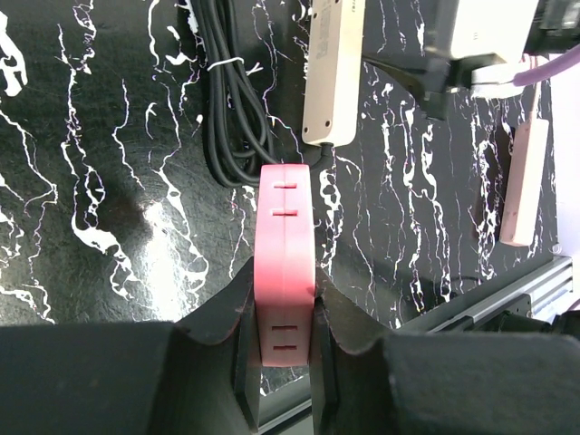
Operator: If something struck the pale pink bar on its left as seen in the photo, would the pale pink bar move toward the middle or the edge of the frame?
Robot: The edge.
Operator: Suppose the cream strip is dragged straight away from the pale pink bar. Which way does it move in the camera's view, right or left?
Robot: Left.
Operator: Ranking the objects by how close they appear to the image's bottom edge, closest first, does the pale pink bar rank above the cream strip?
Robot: Yes.
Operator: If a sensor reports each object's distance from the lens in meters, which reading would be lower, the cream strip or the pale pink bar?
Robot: The cream strip.
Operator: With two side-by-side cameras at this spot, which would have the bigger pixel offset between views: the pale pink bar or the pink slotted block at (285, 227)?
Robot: The pink slotted block.
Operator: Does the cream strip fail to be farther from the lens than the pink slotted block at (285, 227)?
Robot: No.
